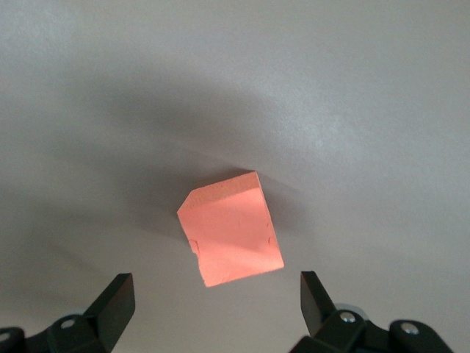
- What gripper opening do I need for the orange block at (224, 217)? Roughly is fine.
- approx. 6 cm
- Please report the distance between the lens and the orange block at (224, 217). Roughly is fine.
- approx. 20 cm
